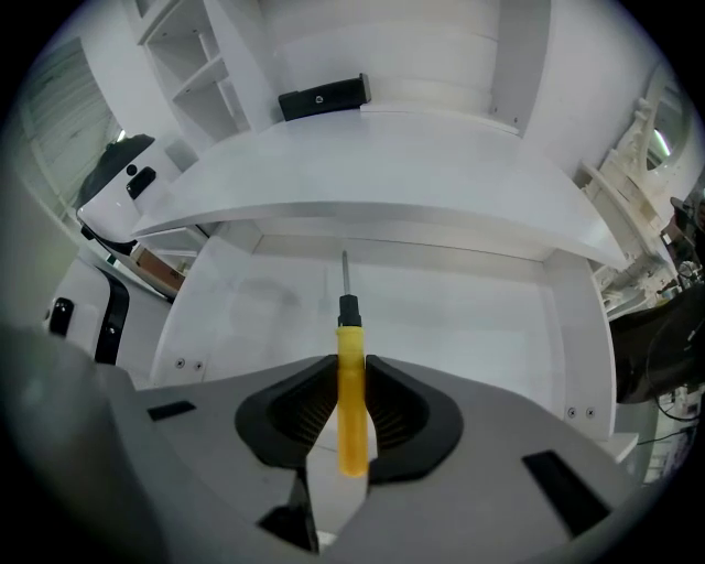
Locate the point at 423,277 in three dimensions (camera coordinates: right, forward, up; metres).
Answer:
(0.092, 0.210, 0.003)

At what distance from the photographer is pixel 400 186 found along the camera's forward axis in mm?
121

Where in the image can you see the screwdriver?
(349,337)

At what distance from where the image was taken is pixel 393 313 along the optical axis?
7.65 inches

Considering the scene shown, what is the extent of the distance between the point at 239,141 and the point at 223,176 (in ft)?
0.784

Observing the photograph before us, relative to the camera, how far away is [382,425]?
3.16 inches

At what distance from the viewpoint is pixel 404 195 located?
116 millimetres

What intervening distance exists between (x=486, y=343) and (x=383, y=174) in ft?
0.721

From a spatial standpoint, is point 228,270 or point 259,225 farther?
point 259,225

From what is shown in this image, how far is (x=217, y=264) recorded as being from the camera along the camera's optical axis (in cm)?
19.9

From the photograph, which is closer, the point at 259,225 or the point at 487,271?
the point at 487,271

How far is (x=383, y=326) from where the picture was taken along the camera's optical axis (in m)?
0.188

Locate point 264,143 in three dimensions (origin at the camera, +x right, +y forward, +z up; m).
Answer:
(-0.167, 0.237, 0.254)

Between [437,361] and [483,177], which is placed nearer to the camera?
[483,177]

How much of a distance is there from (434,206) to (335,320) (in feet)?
0.520

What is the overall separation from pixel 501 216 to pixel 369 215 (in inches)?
4.23

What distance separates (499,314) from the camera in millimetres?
176

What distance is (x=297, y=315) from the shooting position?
20.4 centimetres
